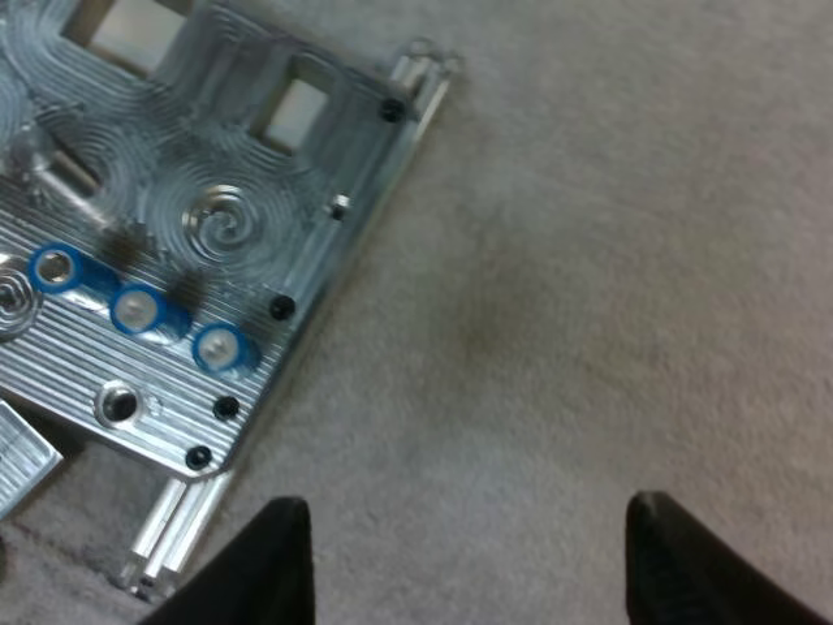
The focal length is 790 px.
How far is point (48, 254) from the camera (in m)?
0.271
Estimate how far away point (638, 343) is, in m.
0.398
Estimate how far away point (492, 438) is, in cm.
38.6
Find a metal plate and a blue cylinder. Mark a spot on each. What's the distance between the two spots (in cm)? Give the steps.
Metal plate: pixel (165, 137), depth ~ 32.2 cm
Blue cylinder: pixel (143, 313), depth ~ 27.1 cm
Gap in the image plane ~ 7.2 cm
Depth gap = 32.2 - 27.1 = 5.1 cm
Straight-line distance = sqrt(gap in the image plane**2 + depth gap**2) = sqrt(7.2**2 + 5.1**2) = 8.8 cm
